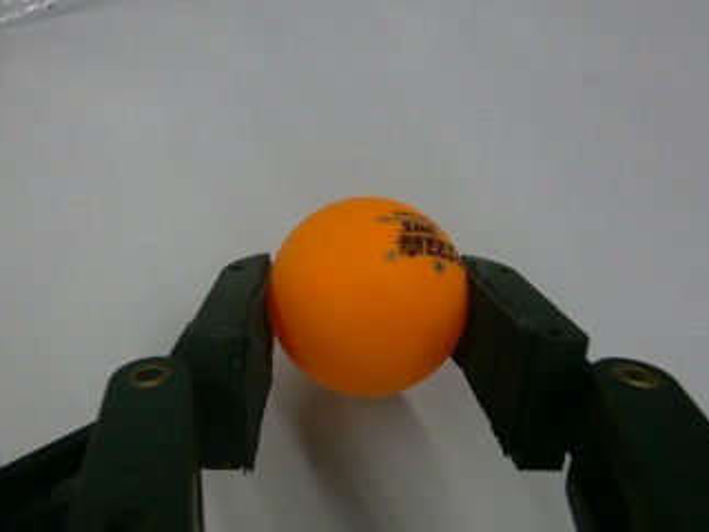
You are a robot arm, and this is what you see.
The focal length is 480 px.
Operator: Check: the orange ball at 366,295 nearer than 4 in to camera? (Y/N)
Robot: Y
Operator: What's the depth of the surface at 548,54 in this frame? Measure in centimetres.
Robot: around 20.0 cm
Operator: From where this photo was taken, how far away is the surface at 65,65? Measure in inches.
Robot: around 6.4 in
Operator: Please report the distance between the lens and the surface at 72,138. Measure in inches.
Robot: around 5.9 in
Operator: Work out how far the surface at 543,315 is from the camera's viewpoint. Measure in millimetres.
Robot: around 73 mm
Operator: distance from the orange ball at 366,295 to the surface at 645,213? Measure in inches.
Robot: around 5.6 in
